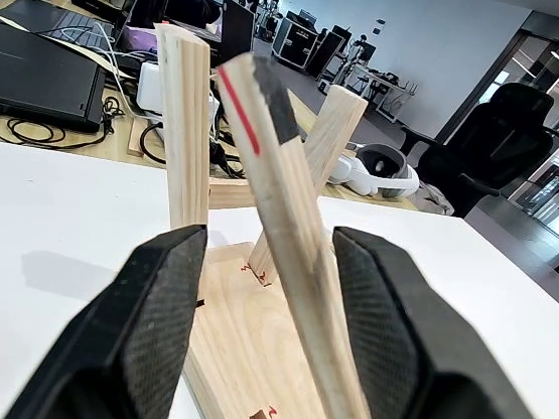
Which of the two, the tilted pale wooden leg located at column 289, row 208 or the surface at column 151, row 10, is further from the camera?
surface at column 151, row 10
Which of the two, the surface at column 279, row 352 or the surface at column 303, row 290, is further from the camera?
surface at column 279, row 352
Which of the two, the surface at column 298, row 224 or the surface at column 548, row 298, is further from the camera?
surface at column 548, row 298
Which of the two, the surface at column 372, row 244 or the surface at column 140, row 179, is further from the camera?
surface at column 140, row 179
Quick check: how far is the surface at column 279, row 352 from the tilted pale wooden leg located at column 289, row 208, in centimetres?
23.3
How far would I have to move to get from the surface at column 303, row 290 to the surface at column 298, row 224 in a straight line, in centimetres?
2.2
